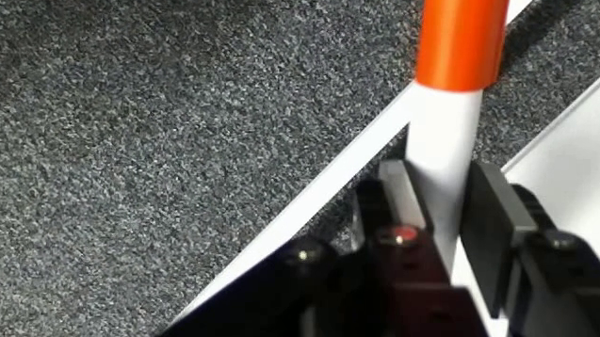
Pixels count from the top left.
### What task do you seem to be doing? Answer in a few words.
Picking up or moving a marker

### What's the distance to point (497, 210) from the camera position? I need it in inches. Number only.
6.0

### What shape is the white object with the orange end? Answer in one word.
Cylinder

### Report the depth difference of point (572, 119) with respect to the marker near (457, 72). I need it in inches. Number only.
4.0

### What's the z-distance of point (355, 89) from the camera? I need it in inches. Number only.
36.4

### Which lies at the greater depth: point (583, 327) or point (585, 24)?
point (585, 24)

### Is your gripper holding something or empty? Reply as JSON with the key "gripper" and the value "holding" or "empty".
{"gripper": "holding"}

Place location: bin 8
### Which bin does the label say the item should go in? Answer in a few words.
Bin 8

